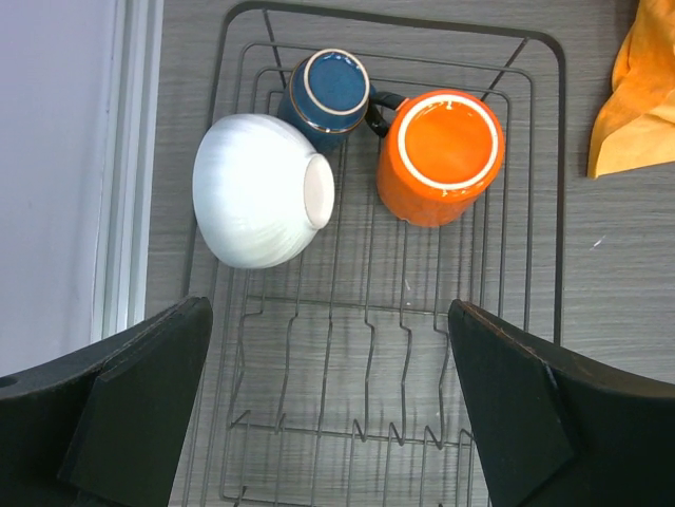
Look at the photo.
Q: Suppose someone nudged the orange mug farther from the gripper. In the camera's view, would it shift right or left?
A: right
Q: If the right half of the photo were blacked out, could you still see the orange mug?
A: no
